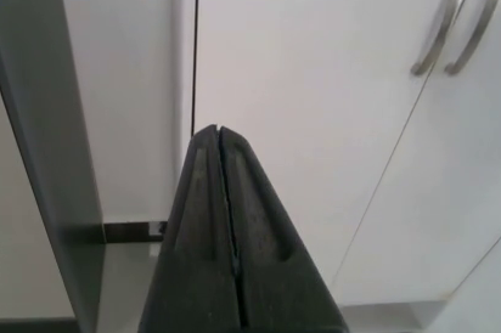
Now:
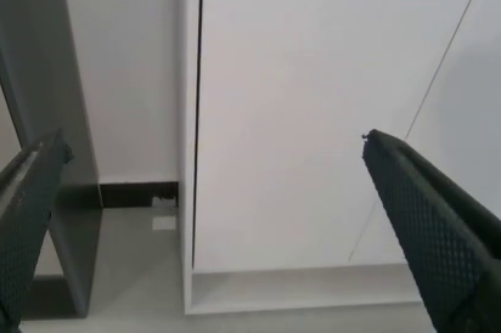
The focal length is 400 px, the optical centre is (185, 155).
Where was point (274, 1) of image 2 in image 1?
[253, 125]
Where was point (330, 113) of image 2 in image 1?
[301, 199]
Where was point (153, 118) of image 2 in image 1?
[152, 167]
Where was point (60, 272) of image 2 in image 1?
[71, 314]
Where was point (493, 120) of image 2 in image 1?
[440, 200]
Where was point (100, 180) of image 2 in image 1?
[104, 220]
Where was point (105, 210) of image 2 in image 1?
[108, 245]
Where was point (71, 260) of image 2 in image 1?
[80, 303]
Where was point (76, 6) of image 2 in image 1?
[84, 78]
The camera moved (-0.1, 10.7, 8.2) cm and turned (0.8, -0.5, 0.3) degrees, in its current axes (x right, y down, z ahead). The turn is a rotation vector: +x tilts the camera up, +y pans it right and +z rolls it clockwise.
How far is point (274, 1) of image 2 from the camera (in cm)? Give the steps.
Match in image 1: (253, 125)
Lens distortion: small
With the camera's turn undone = (253, 125) rotated by (-0.8, 0.5, -0.3) degrees = (256, 130)
Shift in y = 130 - 1 = 129 px
Pixels from centre = 130 - 155 = -25 px
Depth = (focal length · move down - pixels from centre · move ahead) / shift = (400 · 10.7 - (-25) · 8.2) / 129 = (4280 - (-205)) / 129 = 4485 / 129 = 34.8 cm
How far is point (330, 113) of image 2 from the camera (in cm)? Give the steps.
Match in image 1: (301, 199)
Lens distortion: small
With the camera's turn undone = (301, 199) rotated by (-0.8, 0.5, -0.3) degrees = (305, 204)
Shift in y = 204 - 113 = 91 px
Pixels from centre = 204 - 155 = 49 px
Depth = (focal length · move down - pixels from centre · move ahead) / shift = (400 · 10.7 - 49 · 8.2) / 91 = (4280 - 401.8) / 91 = 3878.2 / 91 = 42.6 cm
